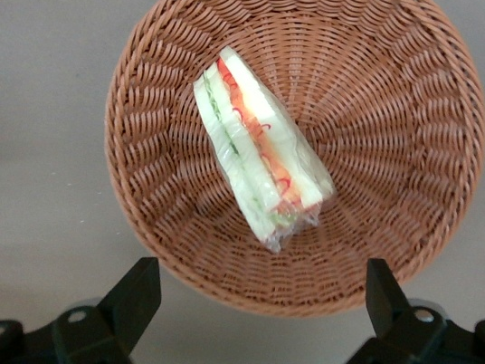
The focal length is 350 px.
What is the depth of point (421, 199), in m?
0.30
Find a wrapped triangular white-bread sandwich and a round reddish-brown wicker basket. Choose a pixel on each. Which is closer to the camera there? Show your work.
Wrapped triangular white-bread sandwich: at (261, 153), depth ≈ 22.0 cm
Round reddish-brown wicker basket: at (412, 102), depth ≈ 30.3 cm
Compare the depths: 22.0 < 30.3
Closer to the camera: wrapped triangular white-bread sandwich
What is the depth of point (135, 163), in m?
0.28
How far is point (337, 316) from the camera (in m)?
0.37
